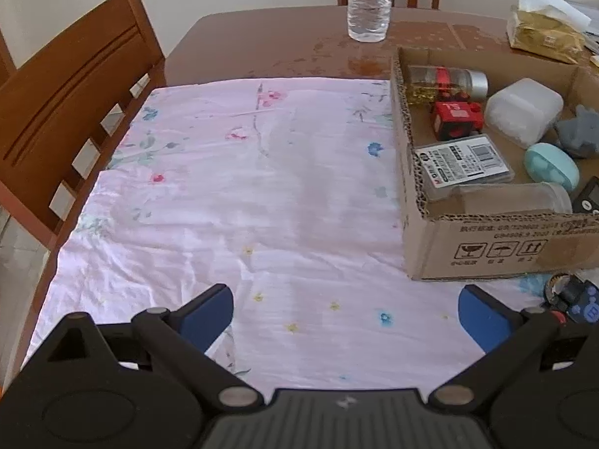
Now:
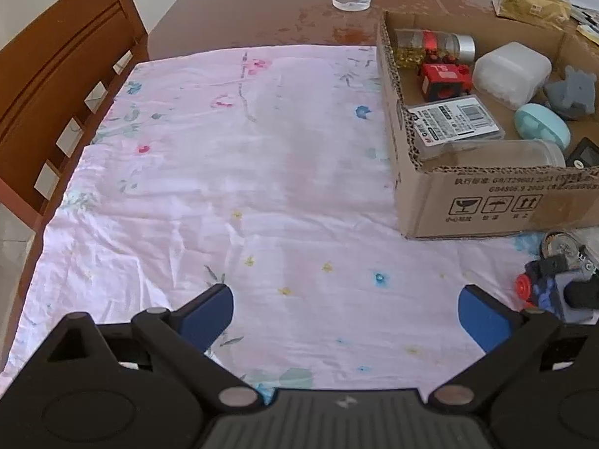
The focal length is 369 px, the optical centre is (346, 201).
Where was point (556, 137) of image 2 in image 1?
[565, 178]
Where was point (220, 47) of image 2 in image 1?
[236, 76]
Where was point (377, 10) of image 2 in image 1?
[392, 42]
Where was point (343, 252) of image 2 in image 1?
[350, 291]
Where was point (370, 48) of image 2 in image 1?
[384, 82]
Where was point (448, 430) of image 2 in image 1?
on the gripper
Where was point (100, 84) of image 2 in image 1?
[117, 106]
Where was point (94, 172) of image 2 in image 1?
[109, 198]
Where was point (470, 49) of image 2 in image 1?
[482, 85]
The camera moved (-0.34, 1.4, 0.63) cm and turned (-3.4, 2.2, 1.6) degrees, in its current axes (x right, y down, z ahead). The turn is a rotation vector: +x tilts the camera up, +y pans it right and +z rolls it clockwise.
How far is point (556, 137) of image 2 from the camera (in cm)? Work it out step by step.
Same point in image 1: (565, 178)
Lens distortion: too large to triangulate
Depth ≈ 29.0 cm
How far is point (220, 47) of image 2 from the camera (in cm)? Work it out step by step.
Same point in image 1: (236, 76)
Lens distortion: too large to triangulate
Depth ≈ 44.1 cm
